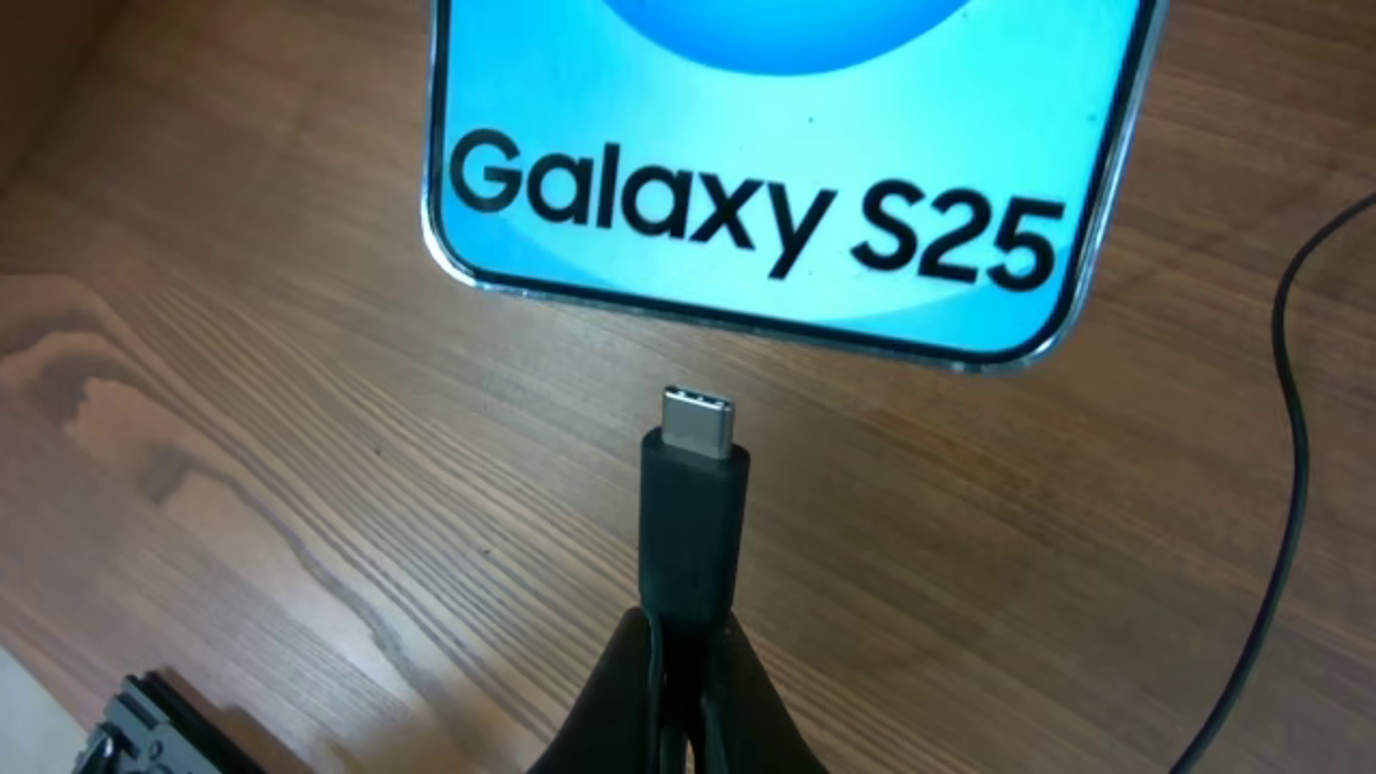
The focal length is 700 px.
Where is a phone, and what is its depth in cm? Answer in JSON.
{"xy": [820, 170], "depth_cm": 6.5}
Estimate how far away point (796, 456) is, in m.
0.382
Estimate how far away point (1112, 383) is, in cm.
35.3
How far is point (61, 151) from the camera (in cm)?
58.7
